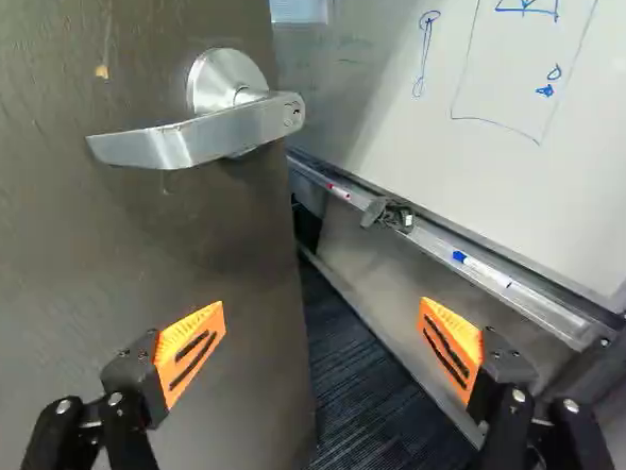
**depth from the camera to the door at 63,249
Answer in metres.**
0.161

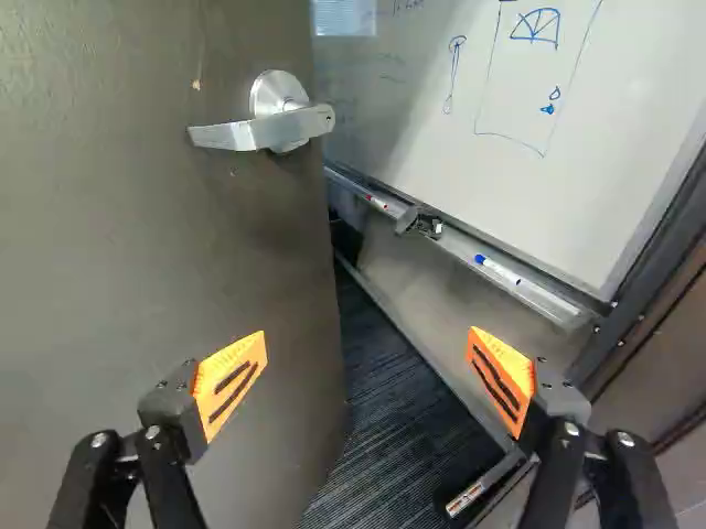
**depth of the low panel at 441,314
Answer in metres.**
1.072

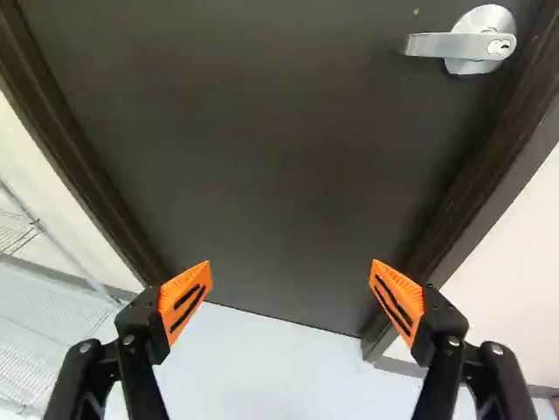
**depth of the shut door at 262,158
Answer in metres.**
0.470

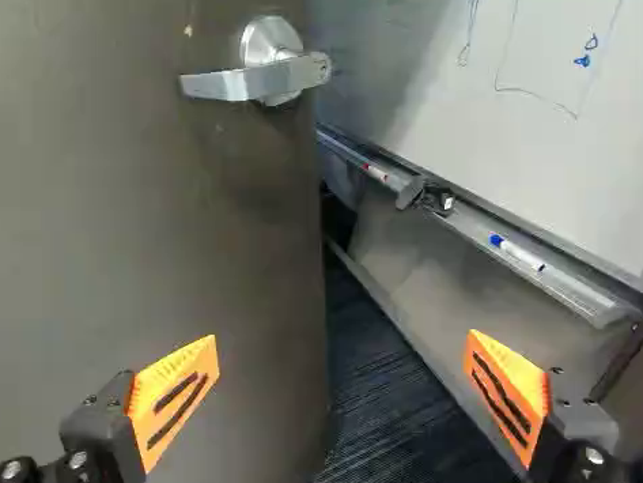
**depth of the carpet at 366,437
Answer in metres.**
0.968

